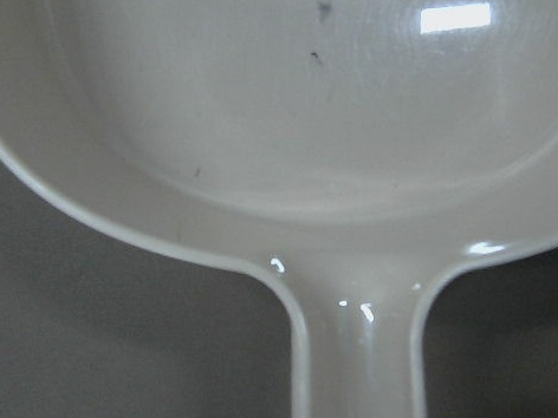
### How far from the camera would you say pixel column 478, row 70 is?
~183 millimetres

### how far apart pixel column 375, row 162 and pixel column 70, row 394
~137 millimetres

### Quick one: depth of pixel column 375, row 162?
~183 millimetres

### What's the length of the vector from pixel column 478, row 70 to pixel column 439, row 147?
~30 millimetres

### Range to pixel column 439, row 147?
~183 millimetres

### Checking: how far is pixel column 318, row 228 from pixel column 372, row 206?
~21 millimetres

